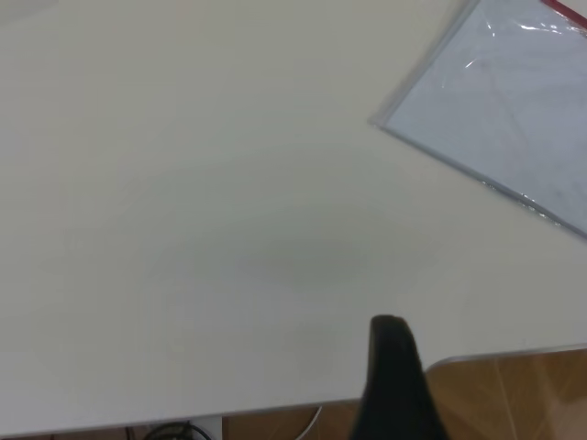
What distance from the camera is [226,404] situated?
0.445m

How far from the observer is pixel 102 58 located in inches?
23.92

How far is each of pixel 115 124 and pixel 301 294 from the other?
26.2 centimetres

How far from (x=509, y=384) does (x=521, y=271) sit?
2.536 ft

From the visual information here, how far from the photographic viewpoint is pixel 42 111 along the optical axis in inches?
22.77

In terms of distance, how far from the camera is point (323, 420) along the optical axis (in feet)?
3.632

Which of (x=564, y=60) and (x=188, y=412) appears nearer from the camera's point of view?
(x=188, y=412)

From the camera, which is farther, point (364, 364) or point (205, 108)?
point (205, 108)

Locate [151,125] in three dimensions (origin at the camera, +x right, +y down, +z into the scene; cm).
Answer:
(-14.9, -10.2, 56.7)

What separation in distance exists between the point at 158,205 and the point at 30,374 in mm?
177

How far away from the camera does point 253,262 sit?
0.498 meters

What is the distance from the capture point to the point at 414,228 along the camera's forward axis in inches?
20.03

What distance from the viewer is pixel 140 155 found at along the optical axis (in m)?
0.552

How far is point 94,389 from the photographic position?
1.489 feet

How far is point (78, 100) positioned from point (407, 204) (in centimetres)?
35.1

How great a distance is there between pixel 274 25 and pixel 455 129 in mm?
230

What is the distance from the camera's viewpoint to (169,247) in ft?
1.663

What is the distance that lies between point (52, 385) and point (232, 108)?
0.998 feet

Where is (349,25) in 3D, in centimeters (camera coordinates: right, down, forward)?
(5.5, -22.0, 61.5)

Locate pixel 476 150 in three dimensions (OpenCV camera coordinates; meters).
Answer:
(0.168, -0.073, 0.538)
